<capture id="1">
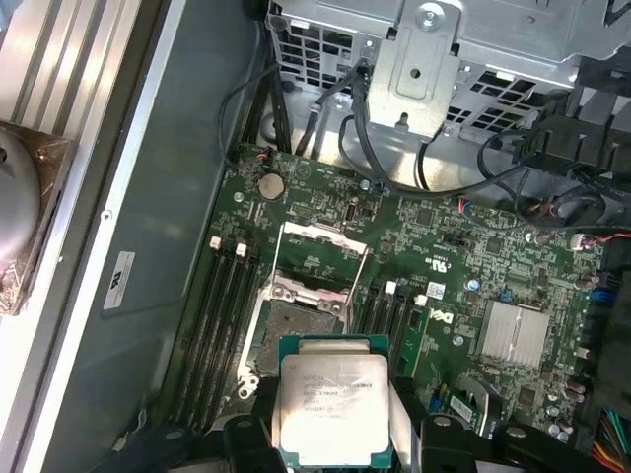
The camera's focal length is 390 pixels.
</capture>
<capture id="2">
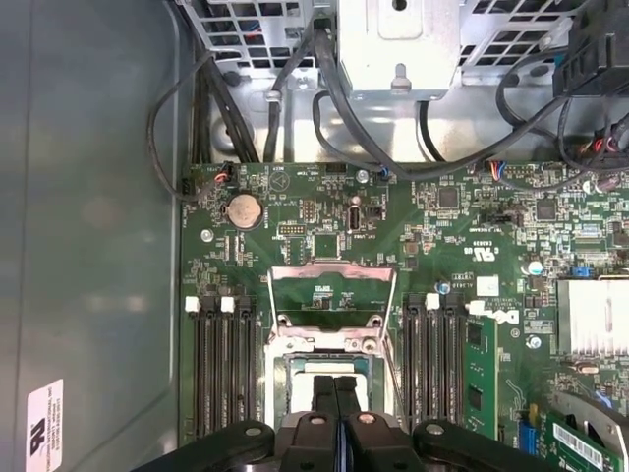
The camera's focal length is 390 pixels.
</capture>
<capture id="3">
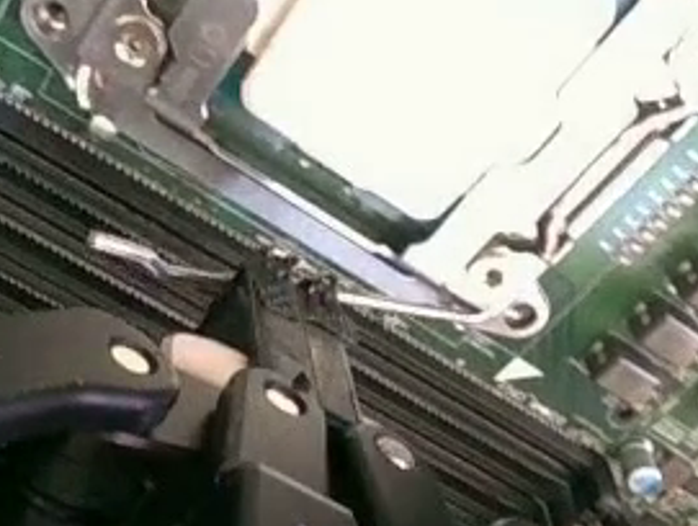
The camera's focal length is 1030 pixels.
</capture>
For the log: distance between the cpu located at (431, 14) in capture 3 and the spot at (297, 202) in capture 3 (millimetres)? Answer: 36 mm
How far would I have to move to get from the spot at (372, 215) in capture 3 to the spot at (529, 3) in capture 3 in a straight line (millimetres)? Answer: 40 mm
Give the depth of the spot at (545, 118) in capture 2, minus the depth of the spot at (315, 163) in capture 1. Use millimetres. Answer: -82 mm
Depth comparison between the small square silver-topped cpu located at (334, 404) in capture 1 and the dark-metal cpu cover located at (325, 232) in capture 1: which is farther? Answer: the dark-metal cpu cover
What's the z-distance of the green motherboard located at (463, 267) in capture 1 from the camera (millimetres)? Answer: 305 mm
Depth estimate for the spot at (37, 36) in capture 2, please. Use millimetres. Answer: 119 mm
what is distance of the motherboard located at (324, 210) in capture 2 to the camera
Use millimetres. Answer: 236 mm
